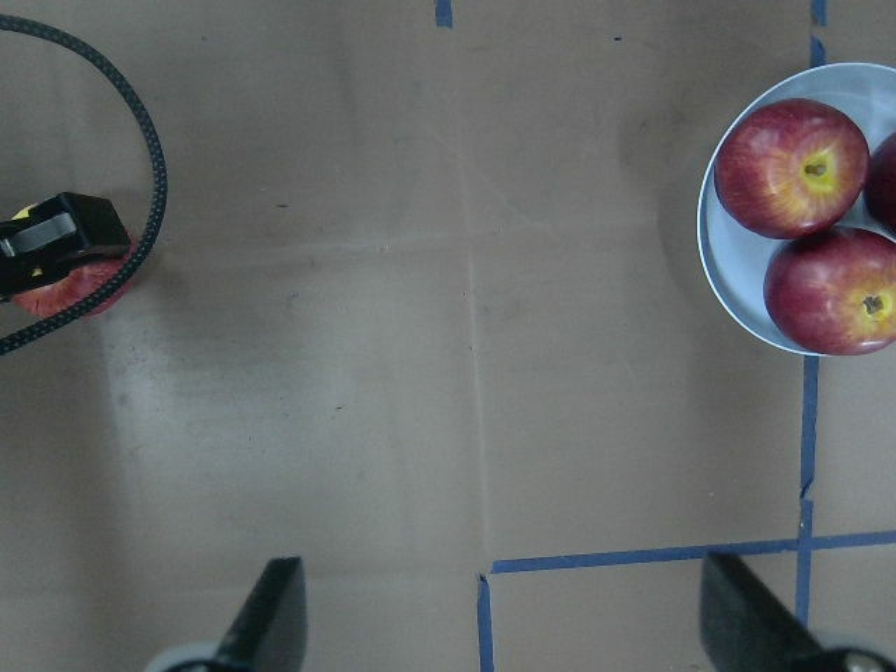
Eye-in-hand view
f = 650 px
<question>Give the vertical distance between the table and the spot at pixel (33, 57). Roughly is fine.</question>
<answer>0 mm.</answer>
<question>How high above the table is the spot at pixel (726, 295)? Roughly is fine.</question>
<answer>19 mm.</answer>
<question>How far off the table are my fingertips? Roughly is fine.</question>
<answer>288 mm.</answer>
